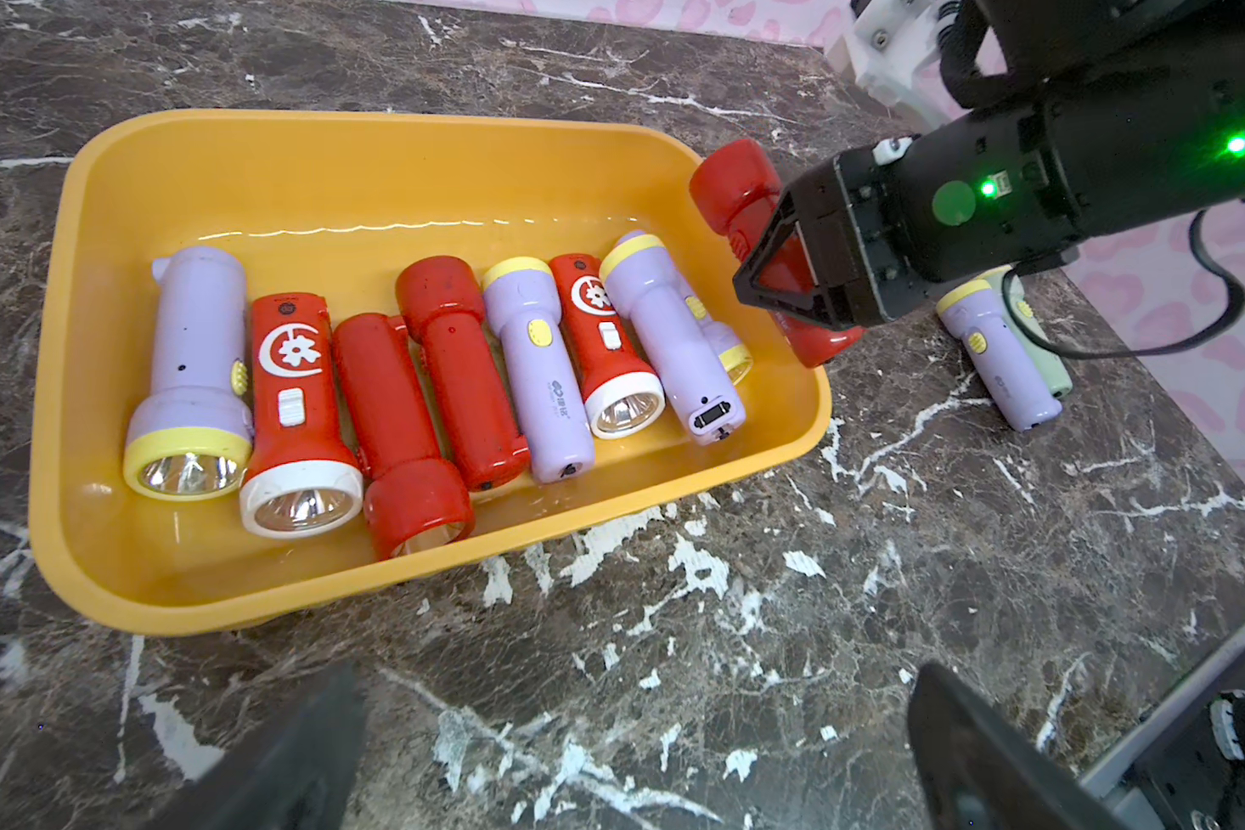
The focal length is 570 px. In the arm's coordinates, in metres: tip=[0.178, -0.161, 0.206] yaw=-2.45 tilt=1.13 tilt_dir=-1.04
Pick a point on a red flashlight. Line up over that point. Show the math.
Red flashlight: at (732, 193)
Spot straight below the gripper: (486, 767)
Error right in the picture ≈ 0.081 m
Error up in the picture ≈ 0.238 m
Picture right, in the arm's axes = (cos(yaw), sin(yaw)) = (cos(-2.45), sin(-2.45)) = (-0.770, -0.638)
Picture up, in the arm's axes = (-sin(yaw), cos(yaw)) = (0.638, -0.770)
Move = error right × picture right + error up × picture up = 0.081 × (-0.770, -0.638) + 0.238 × (0.638, -0.770) = (0.089, -0.235) m
New position = tip + move = (0.178, -0.161) + (0.089, -0.235) = (0.267, -0.396) m
Distance to move = √(0.089² + (-0.235)²) = 0.251 m
Lined up already (within 0.02 m)? 0.251 ≥ 0.02, so no
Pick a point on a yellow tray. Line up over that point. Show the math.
Yellow tray: at (364, 125)
Spot straight below the gripper: (486, 767)
Error right in the picture ≈ -0.118 m
Error up in the picture ≈ 0.281 m
Picture right, in the arm's axes = (cos(yaw), sin(yaw)) = (cos(-2.45), sin(-2.45)) = (-0.770, -0.638)
Picture up, in the arm's axes = (-sin(yaw), cos(yaw)) = (0.638, -0.770)
Move = error right × picture right + error up × picture up = -0.118 × (-0.770, -0.638) + 0.281 × (0.638, -0.770) = (0.270, -0.141) m
New position = tip + move = (0.178, -0.161) + (0.270, -0.141) = (0.448, -0.302) m
Distance to move = √(0.270² + (-0.141)²) = 0.305 m
Lined up already (within 0.02 m)? 0.305 ≥ 0.02, so no
